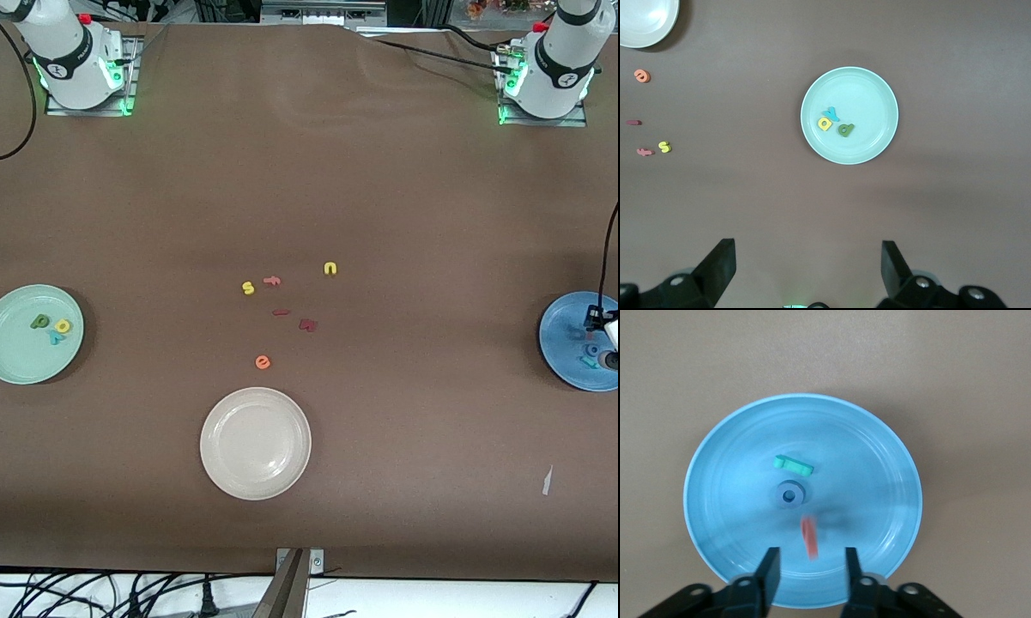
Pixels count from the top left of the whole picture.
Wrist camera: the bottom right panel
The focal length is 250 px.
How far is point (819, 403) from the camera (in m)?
0.184
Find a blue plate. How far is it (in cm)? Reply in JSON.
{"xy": [735, 470], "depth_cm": 21.2}
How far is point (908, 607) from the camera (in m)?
0.101
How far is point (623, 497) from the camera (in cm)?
22.6
